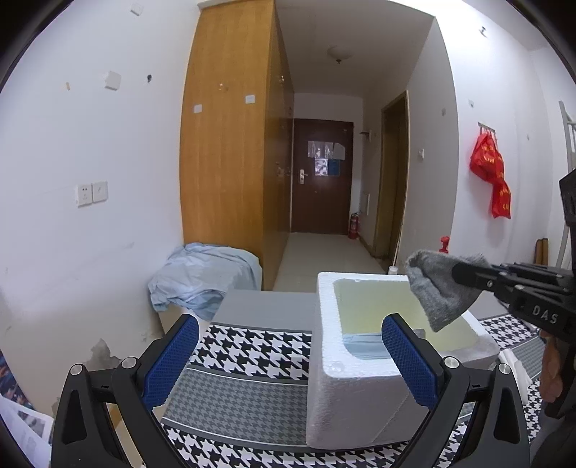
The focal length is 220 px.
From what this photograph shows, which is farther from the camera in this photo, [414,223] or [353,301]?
[414,223]

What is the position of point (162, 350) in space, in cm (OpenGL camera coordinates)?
(-5.2, -4.1, -7.3)

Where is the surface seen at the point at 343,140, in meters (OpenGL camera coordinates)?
(0.920, 1.888, -3.405)

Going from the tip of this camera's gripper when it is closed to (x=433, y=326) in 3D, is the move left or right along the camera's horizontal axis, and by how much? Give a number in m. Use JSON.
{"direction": "right", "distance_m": 0.117}

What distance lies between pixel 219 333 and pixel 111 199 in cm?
84.1

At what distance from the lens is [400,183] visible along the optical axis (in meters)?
2.19

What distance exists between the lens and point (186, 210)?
54.93 inches

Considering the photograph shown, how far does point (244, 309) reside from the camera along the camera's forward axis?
0.48m

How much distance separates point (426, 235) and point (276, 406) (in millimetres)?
1744

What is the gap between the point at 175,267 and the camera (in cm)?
117.7

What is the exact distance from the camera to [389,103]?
6.569 ft

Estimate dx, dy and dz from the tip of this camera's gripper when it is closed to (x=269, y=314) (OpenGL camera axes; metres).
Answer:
(-0.043, -0.103, -0.336)

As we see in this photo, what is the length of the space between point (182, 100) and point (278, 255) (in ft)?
5.79

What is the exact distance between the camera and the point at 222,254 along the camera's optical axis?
1.35 metres

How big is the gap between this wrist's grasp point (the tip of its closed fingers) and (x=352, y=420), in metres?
0.13

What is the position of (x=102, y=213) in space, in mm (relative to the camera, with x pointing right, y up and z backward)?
(-806, 159, -688)

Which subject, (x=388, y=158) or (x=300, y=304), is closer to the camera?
(x=300, y=304)

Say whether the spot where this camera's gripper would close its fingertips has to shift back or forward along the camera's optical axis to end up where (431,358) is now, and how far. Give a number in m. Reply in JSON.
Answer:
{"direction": "back", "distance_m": 0.063}

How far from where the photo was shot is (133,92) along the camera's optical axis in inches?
26.66

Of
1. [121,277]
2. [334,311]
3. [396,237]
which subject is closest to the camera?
[334,311]

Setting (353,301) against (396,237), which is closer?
(353,301)

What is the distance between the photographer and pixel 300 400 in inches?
10.29

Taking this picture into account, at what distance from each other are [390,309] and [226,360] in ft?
0.89

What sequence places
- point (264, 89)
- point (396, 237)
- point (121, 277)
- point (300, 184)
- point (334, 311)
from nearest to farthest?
point (334, 311)
point (121, 277)
point (264, 89)
point (396, 237)
point (300, 184)

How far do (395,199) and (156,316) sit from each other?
2.68 meters

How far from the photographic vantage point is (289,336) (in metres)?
0.40

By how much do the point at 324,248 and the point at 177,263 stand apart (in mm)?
2286
